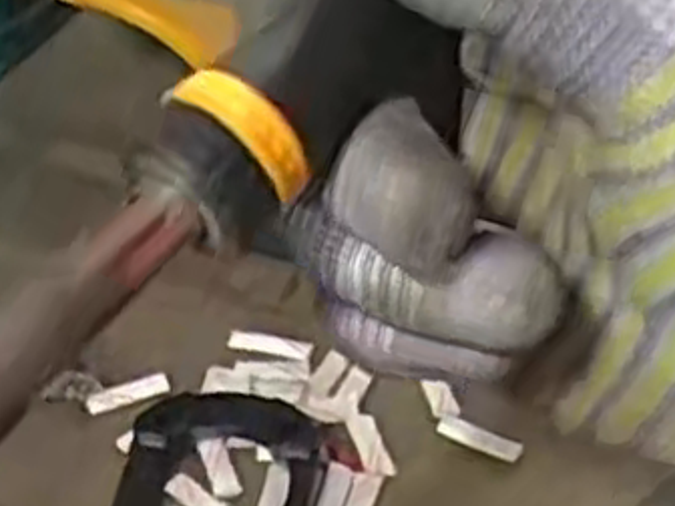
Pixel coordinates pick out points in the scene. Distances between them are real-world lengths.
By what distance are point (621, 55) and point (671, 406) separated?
0.212ft

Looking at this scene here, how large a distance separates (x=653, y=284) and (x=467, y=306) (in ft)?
0.10

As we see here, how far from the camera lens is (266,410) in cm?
34.5

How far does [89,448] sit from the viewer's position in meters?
0.35

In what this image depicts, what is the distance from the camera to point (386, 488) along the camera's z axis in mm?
332

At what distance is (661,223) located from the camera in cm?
19.9

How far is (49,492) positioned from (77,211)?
112mm

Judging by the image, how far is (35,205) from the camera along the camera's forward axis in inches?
17.22

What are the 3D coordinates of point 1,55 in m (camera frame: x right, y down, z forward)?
(-0.127, -0.075, 0.484)

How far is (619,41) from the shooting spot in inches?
7.52

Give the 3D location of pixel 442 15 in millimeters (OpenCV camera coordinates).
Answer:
(15, -35, 197)

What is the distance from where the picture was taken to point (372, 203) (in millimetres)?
200

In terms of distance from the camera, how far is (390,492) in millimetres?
332

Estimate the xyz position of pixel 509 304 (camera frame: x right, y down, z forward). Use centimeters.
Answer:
(2.5, 0.8, 20.0)

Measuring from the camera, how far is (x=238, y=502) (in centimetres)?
33.5
